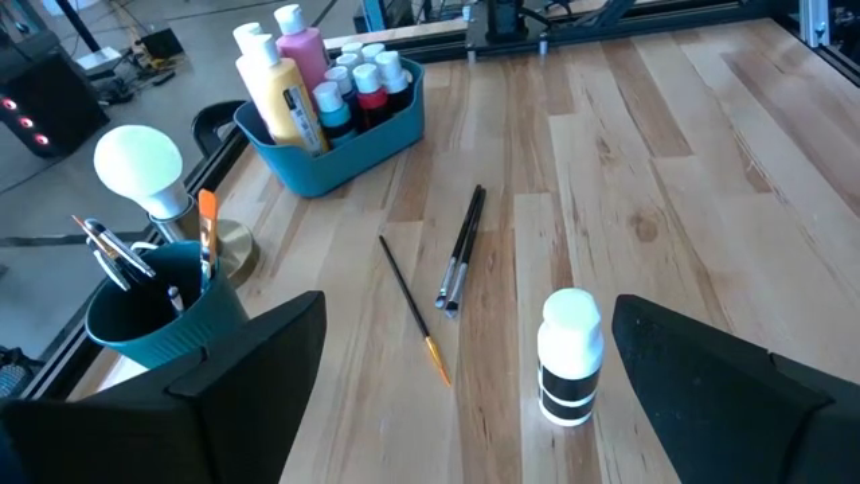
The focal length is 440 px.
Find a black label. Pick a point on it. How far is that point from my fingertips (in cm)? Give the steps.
Where the fingertips would meet: pixel (472, 321), depth ≈ 11.0 cm
Black label: pixel (569, 390), depth ≈ 23.4 cm
Forward = object depth - fingertip depth = 23.4 - 11.0 = 12.4 cm
Right of the fingertips ≈ 6.4 cm
Down from the fingertips ≈ 5.9 cm
Total distance = sqrt(forward^2 + right^2 + down^2) = sqrt(12.4^2 + 6.4^2 + 5.9^2) = 15.2 cm
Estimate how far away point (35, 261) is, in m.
2.045
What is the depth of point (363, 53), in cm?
49.2
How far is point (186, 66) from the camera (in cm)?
358.8
